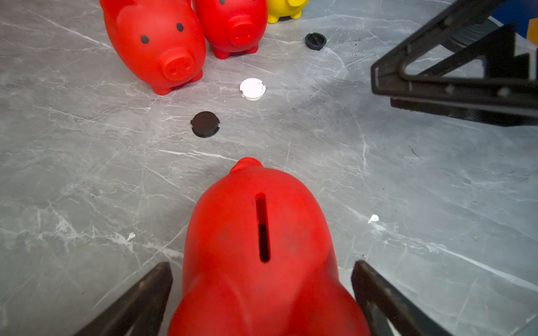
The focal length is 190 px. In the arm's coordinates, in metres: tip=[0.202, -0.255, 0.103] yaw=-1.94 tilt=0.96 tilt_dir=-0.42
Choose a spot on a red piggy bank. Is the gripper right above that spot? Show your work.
Red piggy bank: at (155, 34)
Spot straight below the gripper: (263, 271)
Offset right in the picture ≈ -0.108 m
Offset up in the picture ≈ 0.198 m
Picture right, in the arm's axes = (cos(yaw), sin(yaw)) = (cos(-1.94), sin(-1.94)) = (-0.361, -0.933)
Picture up, in the arm's axes = (-sin(yaw), cos(yaw)) = (0.933, -0.361)
Move = offset right * picture right + offset up * picture up = -0.108 * (-0.361, -0.933) + 0.198 * (0.933, -0.361) = (0.224, 0.029) m
Target = tip + move = (0.202, -0.255) + (0.224, 0.029) = (0.426, -0.226) m
Length of the move = sqrt(0.224^2 + 0.029^2) = 0.226 m
Lined up (within 0.02 m)? 0.226 >= 0.02, so no
